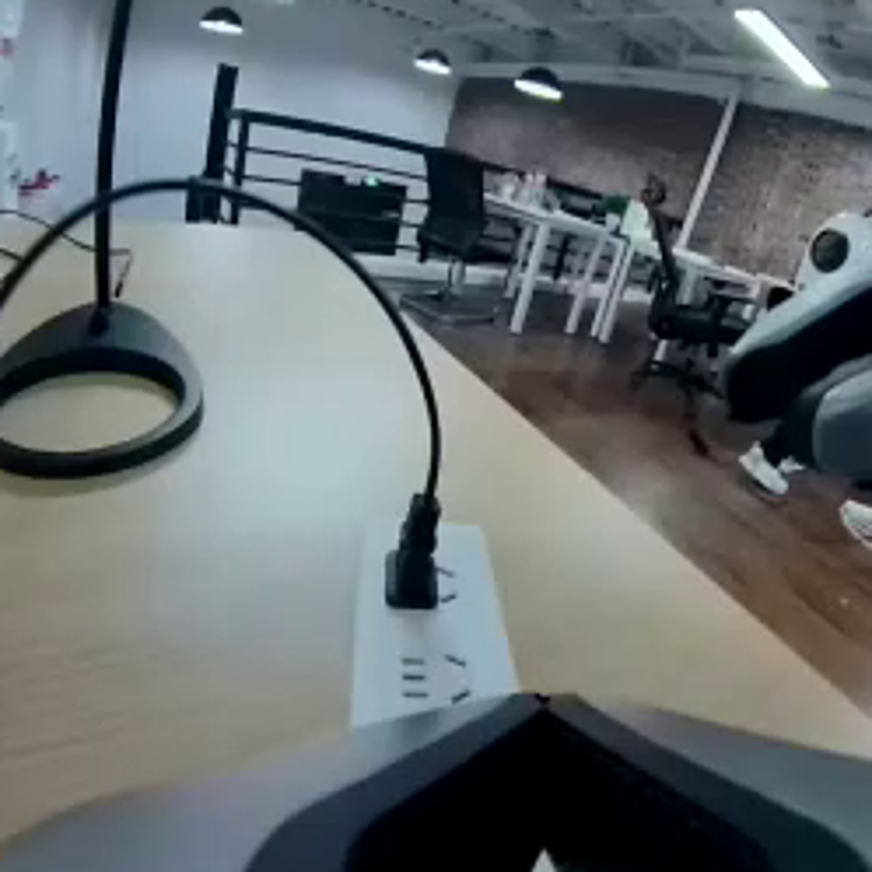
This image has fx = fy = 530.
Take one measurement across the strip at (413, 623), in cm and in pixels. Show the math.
Physical size: about 5.5 cm
Opposite edges: (355, 623), (502, 623)
Apparent size = 502 - 355 = 147 px
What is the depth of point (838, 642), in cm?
139.0
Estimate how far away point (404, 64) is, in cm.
474.6
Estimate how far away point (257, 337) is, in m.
0.423
